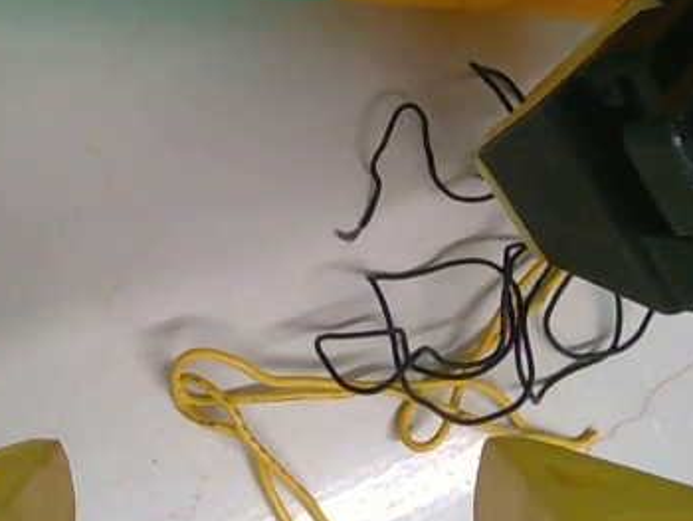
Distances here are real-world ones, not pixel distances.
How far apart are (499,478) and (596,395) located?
18.6 centimetres

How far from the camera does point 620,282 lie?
0.577 feet

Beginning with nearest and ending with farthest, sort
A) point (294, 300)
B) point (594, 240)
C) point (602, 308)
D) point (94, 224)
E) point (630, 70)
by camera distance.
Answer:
point (630, 70), point (594, 240), point (94, 224), point (294, 300), point (602, 308)

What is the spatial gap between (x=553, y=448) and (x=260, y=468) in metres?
0.14

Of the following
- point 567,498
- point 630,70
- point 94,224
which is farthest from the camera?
point 94,224

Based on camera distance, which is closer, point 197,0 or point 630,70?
point 630,70

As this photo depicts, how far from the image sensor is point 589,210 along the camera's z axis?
165mm

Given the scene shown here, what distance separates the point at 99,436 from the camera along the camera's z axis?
19.7 centimetres

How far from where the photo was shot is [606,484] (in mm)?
81

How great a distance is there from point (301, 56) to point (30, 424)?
125mm

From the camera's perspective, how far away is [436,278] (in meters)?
0.24

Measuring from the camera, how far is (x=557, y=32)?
10.38 inches

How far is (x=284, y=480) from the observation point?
21.5 centimetres

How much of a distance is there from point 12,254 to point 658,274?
0.15 metres

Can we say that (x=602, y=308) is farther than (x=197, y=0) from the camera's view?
Yes

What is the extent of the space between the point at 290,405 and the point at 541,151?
9.9cm

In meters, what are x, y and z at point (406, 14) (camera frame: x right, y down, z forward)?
(0.019, -0.076, 0.239)

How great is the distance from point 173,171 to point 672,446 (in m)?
0.19

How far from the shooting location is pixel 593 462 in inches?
3.44

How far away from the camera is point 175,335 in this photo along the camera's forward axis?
0.21 meters

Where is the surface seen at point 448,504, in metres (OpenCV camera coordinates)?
(0.029, 0.070, 0.239)

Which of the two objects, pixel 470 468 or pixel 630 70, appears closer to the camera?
pixel 630 70

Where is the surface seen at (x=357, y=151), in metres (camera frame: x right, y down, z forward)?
(0.003, -0.032, 0.231)
